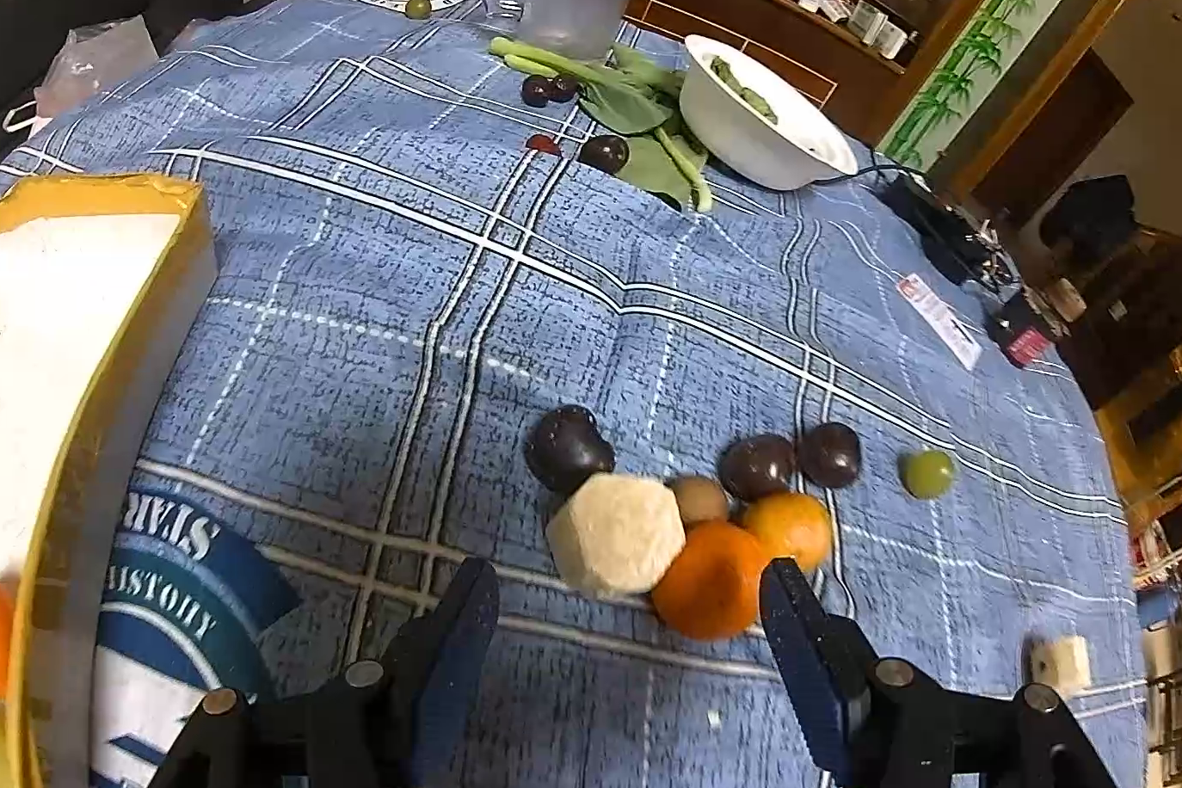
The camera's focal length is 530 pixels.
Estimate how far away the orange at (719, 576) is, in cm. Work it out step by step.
True span ≈ 3.4 cm
Edge pixels: (686, 635), (746, 531)
Span in pixels = √((746 - 686)² + (635 - 531)²) = 120 px
Distance = focal length · true span / span in pixels = 530 · 3.4 / 120 = 15.0 cm
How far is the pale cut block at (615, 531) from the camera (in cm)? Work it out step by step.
True span ≈ 3.1 cm
Edge pixels: (615, 474), (615, 593)
Span in pixels = 593 - 474 = 119 px
Distance = focal length · true span / span in pixels = 530 · 3.1 / 119 = 13.8 cm
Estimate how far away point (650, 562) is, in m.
0.135
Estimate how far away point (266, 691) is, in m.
0.102
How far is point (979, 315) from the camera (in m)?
0.396
